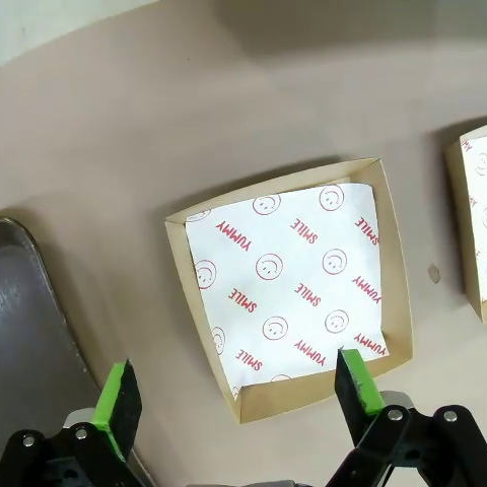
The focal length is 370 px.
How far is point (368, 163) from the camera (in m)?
0.213
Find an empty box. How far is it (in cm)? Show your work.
Position in the image: (288, 288)
Edge pixels: (194, 320), (402, 258)
Apparent size = √((402 − 194)² + (320 − 258)²) = 217 px
Real size ≈ 13.6 cm
Depth = focal length × real size / apparent size = 370 × 13.6 / 217 = 23.2 cm
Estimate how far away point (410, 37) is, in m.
0.222
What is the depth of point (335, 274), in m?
0.245
